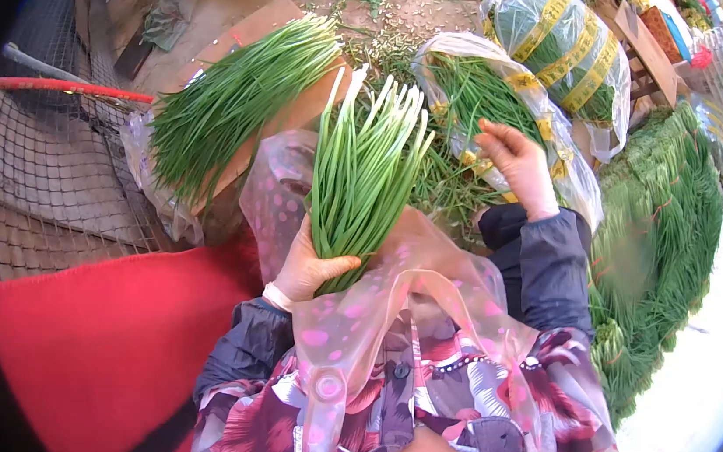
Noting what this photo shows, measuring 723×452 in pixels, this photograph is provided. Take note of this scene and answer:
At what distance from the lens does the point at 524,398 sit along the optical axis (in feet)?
0.462

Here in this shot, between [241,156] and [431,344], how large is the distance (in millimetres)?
468

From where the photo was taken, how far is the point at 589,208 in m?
0.444

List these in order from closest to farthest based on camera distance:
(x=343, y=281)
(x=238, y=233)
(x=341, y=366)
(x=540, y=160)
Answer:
1. (x=341, y=366)
2. (x=540, y=160)
3. (x=343, y=281)
4. (x=238, y=233)

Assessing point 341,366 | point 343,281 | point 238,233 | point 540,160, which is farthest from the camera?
point 238,233

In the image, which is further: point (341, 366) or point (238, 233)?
point (238, 233)

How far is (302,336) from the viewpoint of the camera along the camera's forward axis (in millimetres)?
208

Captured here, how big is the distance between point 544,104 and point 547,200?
19.30 inches

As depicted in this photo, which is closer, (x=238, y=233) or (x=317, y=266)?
(x=317, y=266)

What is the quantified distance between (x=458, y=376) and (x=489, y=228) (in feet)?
1.446

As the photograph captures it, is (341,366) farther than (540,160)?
No

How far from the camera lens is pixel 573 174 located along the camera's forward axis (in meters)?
0.496

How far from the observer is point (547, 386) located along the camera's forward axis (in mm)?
157

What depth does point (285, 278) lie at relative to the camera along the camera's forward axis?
314mm

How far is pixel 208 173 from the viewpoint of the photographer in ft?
1.605

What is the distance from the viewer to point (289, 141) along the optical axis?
381 millimetres

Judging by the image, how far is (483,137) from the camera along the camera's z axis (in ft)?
1.001

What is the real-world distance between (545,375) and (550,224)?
0.568 ft

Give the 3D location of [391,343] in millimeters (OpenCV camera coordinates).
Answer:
(24, 99, 210)

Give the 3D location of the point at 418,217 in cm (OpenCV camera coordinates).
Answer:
(9.4, -1.4, 44.0)

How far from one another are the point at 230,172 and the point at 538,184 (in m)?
0.524

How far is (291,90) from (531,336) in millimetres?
540

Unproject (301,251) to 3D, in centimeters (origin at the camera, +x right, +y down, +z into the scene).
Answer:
(-7.2, 3.1, 31.6)
